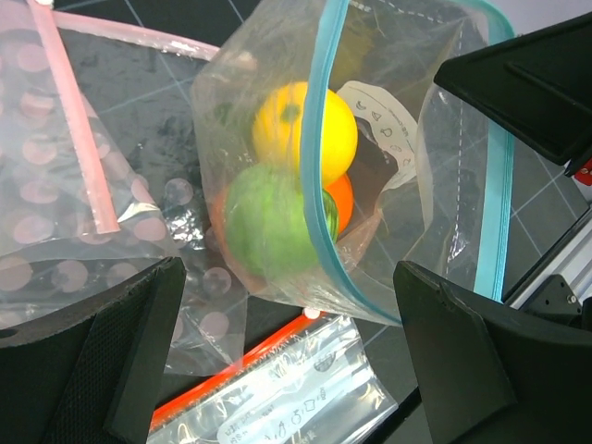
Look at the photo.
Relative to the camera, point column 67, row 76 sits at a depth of 0.31 m.
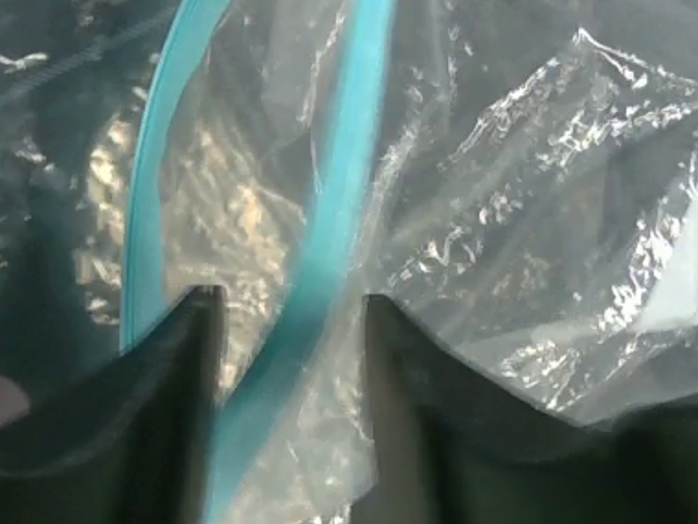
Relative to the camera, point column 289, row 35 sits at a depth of 0.21 m.
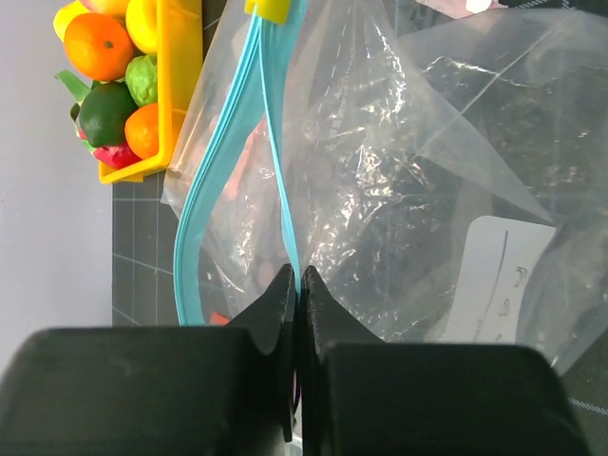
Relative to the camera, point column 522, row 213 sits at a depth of 0.21 m.
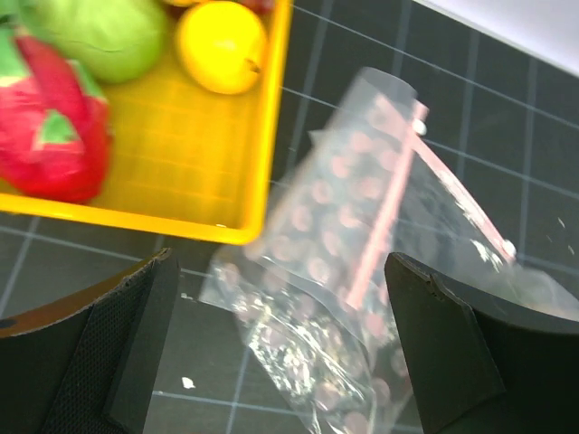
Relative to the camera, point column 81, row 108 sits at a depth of 0.25 m.
